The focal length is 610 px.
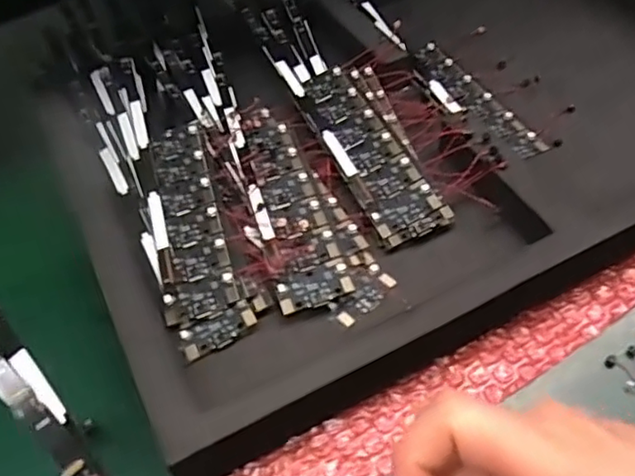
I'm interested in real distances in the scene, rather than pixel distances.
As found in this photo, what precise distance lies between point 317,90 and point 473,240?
141mm

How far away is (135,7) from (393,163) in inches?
9.28

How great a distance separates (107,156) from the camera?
373mm

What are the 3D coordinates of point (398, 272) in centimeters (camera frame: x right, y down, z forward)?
(4.2, 1.8, 31.4)

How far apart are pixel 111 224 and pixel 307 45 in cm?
18.8

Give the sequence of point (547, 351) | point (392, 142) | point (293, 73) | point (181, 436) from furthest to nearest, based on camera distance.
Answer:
point (293, 73), point (392, 142), point (547, 351), point (181, 436)

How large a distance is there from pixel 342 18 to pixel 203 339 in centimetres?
25.5

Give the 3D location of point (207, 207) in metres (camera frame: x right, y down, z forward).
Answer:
(-0.059, -0.016, 0.333)

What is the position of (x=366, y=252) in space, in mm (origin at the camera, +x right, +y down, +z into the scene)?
(26, 8, 319)

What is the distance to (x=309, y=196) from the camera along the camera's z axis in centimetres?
33.4

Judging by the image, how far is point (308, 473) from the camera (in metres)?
0.269

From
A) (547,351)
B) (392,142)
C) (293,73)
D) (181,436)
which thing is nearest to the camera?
(181,436)

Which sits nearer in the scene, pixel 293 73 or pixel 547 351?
pixel 547 351

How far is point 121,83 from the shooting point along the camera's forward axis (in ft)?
1.288

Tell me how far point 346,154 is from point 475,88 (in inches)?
4.55

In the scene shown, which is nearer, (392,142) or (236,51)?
(392,142)

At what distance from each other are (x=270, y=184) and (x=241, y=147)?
0.119ft

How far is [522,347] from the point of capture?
29.8cm

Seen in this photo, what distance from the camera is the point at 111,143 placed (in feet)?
1.237

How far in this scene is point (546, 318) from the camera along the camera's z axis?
1.010 ft

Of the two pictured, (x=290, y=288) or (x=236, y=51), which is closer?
(x=290, y=288)

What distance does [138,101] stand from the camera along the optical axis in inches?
15.07

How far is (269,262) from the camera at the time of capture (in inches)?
12.22
